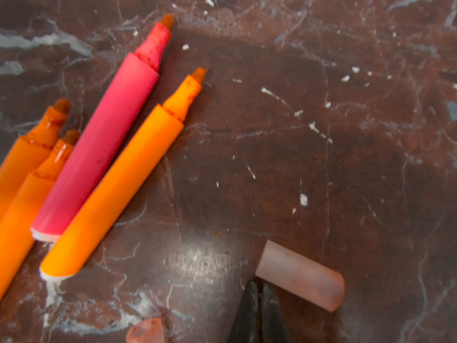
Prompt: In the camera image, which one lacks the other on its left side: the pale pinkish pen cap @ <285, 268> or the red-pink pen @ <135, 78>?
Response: the red-pink pen

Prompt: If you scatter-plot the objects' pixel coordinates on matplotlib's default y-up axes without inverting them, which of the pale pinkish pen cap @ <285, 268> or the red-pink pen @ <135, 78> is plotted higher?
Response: the pale pinkish pen cap

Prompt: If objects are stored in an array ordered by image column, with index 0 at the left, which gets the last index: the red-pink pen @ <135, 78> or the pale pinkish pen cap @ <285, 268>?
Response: the pale pinkish pen cap

